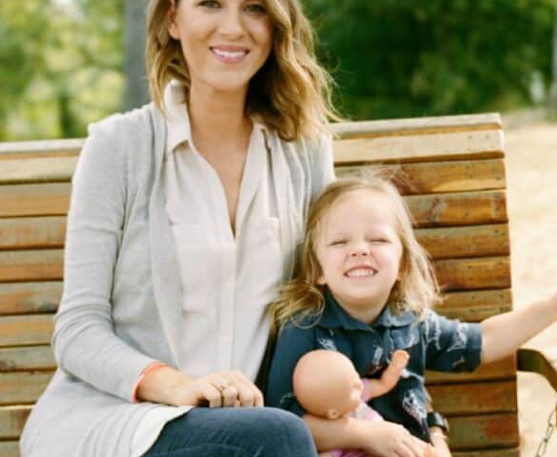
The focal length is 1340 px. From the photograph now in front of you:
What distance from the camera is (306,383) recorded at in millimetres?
2968

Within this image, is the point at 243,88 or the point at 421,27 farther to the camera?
the point at 421,27

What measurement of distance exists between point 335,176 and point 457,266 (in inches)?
16.3

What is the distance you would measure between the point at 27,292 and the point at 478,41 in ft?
56.0

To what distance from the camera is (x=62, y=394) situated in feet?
10.0

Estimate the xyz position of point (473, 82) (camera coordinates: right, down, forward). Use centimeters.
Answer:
(291, -219, 2010)

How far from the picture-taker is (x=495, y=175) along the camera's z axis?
142 inches

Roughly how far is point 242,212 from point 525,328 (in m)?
0.78

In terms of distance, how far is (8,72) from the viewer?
22721 mm

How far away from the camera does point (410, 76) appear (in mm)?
20145

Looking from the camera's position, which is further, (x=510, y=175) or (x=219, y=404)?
(x=510, y=175)

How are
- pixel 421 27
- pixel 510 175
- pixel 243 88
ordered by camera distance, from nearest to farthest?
pixel 243 88 < pixel 510 175 < pixel 421 27

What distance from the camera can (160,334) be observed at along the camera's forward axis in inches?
122

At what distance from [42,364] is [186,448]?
96 cm

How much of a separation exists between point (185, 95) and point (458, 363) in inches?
37.6

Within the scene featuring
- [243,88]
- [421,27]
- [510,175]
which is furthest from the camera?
[421,27]

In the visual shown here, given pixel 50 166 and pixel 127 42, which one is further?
pixel 127 42

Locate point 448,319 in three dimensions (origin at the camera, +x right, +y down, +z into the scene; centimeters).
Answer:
(45, 24, 358)

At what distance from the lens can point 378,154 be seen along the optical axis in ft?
11.8

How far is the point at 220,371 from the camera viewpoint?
2.90 m

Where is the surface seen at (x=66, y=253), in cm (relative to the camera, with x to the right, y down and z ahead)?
(-49, 6, 310)

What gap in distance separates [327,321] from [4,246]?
96 centimetres

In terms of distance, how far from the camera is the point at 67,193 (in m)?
3.55
